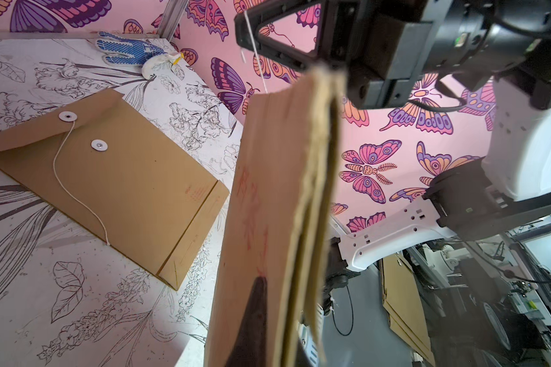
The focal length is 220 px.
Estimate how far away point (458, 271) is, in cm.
121.0
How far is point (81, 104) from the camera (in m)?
0.419
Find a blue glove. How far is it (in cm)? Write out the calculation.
Location: (130, 52)
Opposite edges: (126, 64), (132, 39)
Apparent span = √((132 − 126)² + (64 − 39)²) = 26 px
Real span ≈ 6.8 cm
Depth = focal length × real span / apparent span = 220 × 6.8 / 26 = 57.5 cm
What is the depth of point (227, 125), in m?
0.701
